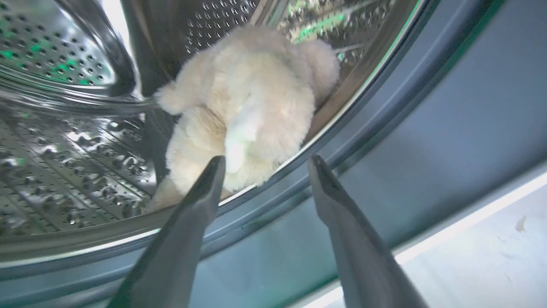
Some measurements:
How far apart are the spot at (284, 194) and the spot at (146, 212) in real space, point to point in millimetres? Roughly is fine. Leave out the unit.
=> 119
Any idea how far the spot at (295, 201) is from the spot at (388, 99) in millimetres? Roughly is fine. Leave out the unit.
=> 98
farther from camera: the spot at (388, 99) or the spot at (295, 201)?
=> spot at (295, 201)
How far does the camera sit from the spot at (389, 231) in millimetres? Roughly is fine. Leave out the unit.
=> 123
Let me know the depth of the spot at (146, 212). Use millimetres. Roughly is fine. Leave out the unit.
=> 178
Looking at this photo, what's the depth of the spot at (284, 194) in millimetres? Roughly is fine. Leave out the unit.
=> 169
